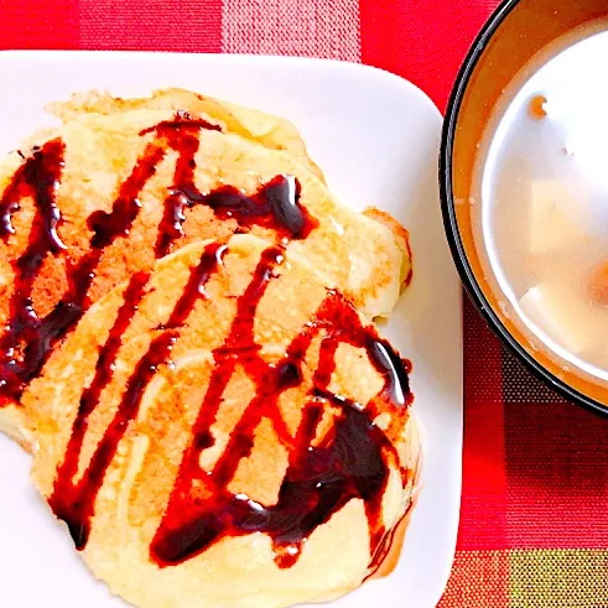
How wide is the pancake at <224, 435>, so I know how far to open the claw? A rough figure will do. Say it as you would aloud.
Nine centimetres.

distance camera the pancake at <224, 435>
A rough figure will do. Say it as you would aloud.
Thirty-seven centimetres.

